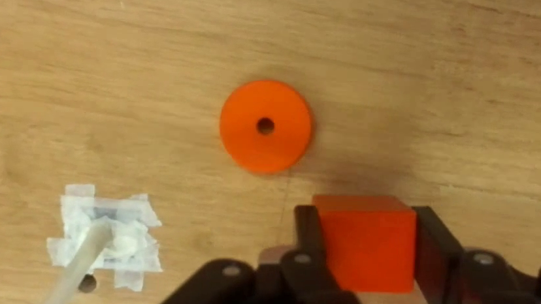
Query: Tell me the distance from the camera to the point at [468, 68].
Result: About 7.7 in from the camera.
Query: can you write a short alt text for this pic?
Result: robot gripper above a wooden table
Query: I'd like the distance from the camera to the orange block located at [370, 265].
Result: 6.2 in, roughly.
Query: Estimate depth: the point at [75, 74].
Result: I'd say 7.9 in.
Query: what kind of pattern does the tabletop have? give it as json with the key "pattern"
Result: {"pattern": "wood grain"}
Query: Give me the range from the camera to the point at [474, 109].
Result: I'd say 7.7 in.
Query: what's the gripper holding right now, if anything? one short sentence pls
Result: it's holding an orange-red block between its black fingers.
